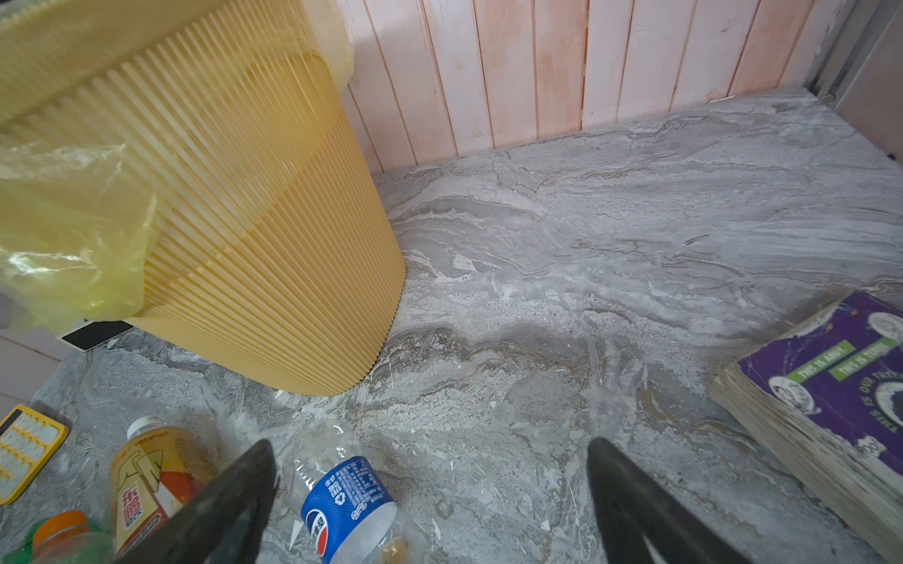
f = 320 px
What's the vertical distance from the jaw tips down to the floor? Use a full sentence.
To bring its tips level with the floor, the hand must descend 0.188 m.

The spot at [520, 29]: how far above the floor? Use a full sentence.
Relative to the floor, the height of the spot at [520, 29] is 0.130 m.

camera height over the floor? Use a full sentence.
The lens's height over the floor is 0.288 m.

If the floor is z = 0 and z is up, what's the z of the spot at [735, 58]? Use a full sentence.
The spot at [735, 58] is 0.029 m above the floor.

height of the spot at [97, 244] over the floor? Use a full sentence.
Measured up from the floor, the spot at [97, 244] is at 0.237 m.

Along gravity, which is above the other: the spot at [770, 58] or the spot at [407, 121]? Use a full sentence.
Of the spot at [770, 58] and the spot at [407, 121], the spot at [407, 121] is higher.

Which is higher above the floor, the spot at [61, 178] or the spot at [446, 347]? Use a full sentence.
The one that's higher is the spot at [61, 178].

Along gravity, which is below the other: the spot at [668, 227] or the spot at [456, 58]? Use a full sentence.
The one that's lower is the spot at [668, 227].

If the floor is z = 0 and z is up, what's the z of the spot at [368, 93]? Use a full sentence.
Measured up from the floor, the spot at [368, 93] is at 0.111 m.

